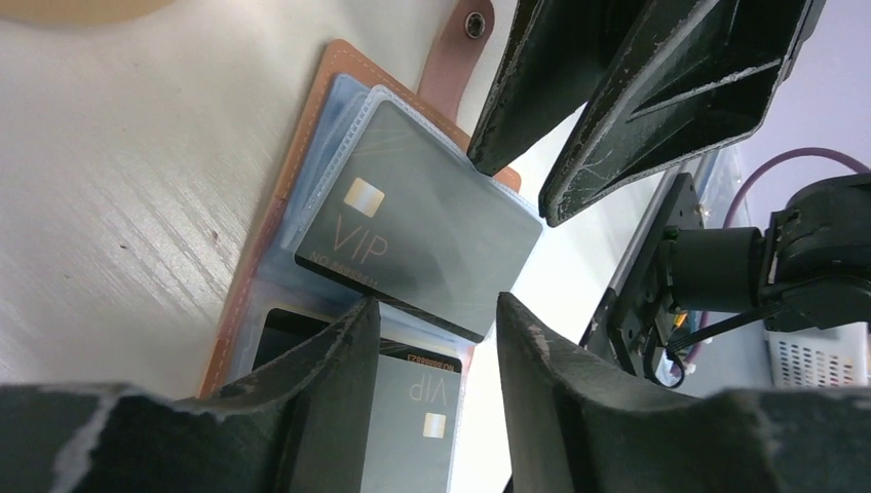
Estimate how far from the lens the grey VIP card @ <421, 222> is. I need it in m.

0.145

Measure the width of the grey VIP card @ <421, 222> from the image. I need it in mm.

55

